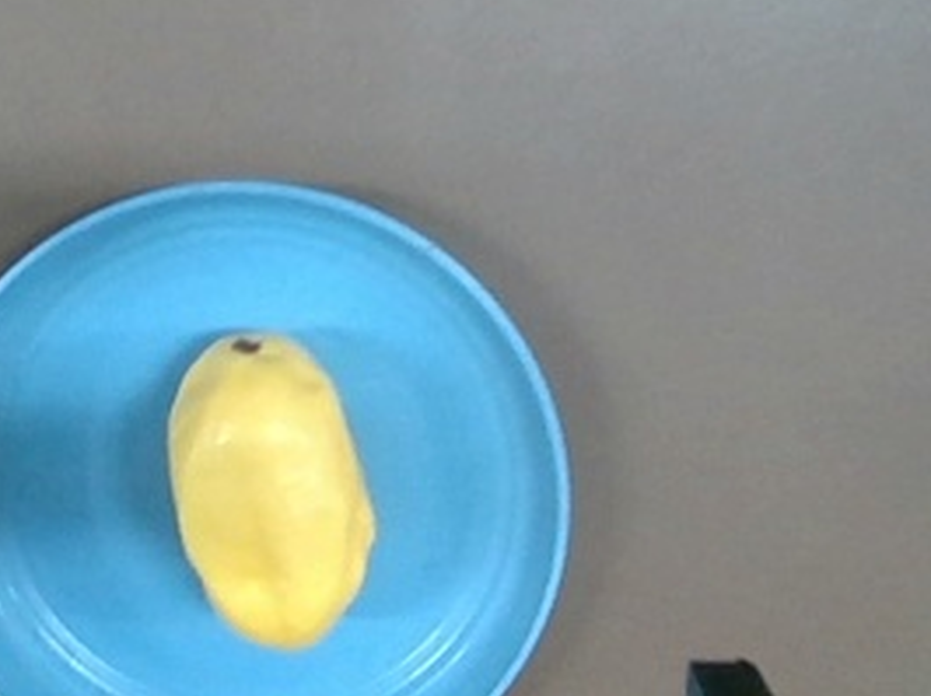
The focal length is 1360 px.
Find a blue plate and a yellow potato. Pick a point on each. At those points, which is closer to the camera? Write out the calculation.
Blue plate: at (43, 512), depth ≈ 42.3 cm
Yellow potato: at (271, 491), depth ≈ 36.3 cm
Depths: 36.3 < 42.3
Closer: yellow potato
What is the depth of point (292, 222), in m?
0.406
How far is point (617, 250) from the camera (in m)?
0.418
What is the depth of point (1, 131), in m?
0.416
